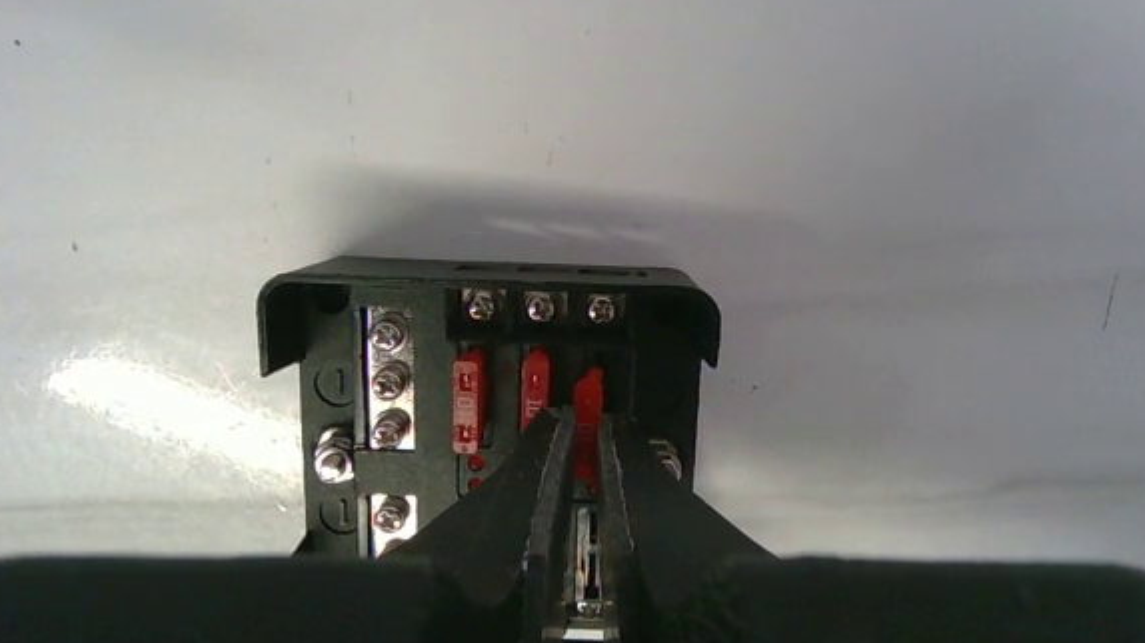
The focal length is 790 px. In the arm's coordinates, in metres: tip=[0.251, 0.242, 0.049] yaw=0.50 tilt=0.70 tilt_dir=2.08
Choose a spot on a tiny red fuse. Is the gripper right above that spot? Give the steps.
Tiny red fuse: at (590, 386)
Going straight down, the gripper lands at: (576, 381)
Gap right in the image: about 0.004 m
Gap up in the image: about 0.006 m
Image right, in the arm's axes = (cos(yaw), sin(yaw)) = (cos(0.50), sin(0.50)) = (0.878, 0.479)
Image up, in the arm's axes = (-sin(yaw), cos(yaw)) = (-0.479, 0.878)
Move = gap right * image right + gap up * image up = 0.004 * (0.878, 0.479) + 0.006 * (-0.479, 0.878) = (0.001, 0.007) m
Target = tip + move = (0.251, 0.242) + (0.001, 0.007) = (0.252, 0.249) m
Distance to move = sqrt(0.001^2 + 0.007^2) = 0.007 m
Lined up (within 0.02 m)? 0.007 < 0.02, so yes
